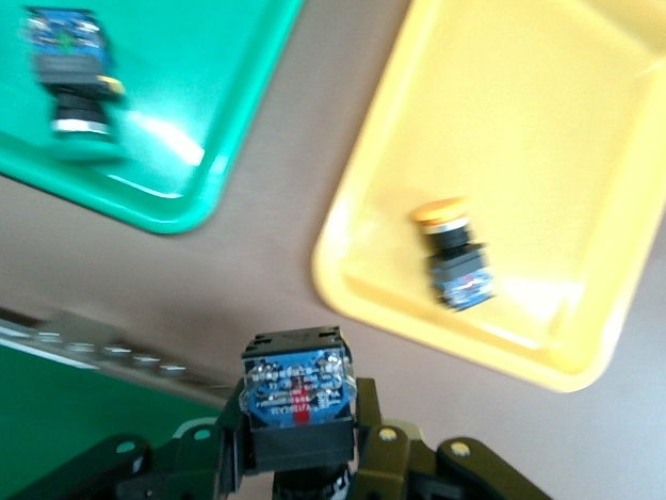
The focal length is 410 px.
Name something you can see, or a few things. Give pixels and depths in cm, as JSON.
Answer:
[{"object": "button", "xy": [296, 397], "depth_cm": 12.9}, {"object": "yellow tray", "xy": [546, 156], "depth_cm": 34.3}]

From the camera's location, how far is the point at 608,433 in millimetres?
380

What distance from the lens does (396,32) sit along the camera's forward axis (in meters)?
0.303

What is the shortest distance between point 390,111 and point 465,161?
0.082m

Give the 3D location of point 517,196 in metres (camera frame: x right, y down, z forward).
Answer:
(0.152, -0.044, 0.338)

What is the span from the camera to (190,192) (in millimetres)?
264

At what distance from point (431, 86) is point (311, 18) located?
0.328ft

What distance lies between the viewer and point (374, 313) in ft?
0.936

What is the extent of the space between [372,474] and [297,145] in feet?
0.768

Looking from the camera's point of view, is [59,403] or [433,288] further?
[433,288]

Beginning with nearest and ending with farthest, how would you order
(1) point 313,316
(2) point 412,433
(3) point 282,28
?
(2) point 412,433
(3) point 282,28
(1) point 313,316

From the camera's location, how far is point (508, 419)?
34.9 cm

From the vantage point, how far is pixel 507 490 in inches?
3.65

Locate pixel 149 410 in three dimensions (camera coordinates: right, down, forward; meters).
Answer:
(-0.092, 0.081, 0.206)

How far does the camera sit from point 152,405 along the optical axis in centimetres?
20.6

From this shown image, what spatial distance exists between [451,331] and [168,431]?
20.3 cm

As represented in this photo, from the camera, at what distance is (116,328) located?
0.263 m

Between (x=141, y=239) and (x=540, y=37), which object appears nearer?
(x=141, y=239)
